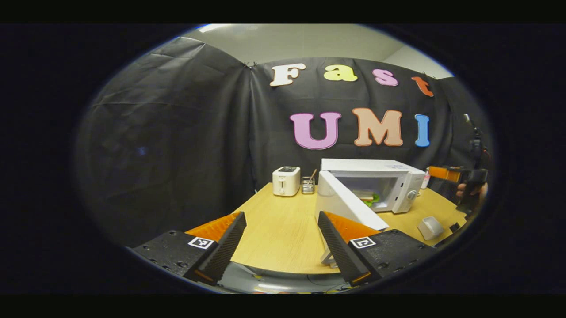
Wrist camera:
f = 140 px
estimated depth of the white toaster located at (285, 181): 69.9 centimeters
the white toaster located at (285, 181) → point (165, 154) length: 60.2 centimeters
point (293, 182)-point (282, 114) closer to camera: Point (293, 182)
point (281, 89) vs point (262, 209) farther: Point (281, 89)
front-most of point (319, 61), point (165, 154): Point (165, 154)
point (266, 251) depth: 32.3 centimeters
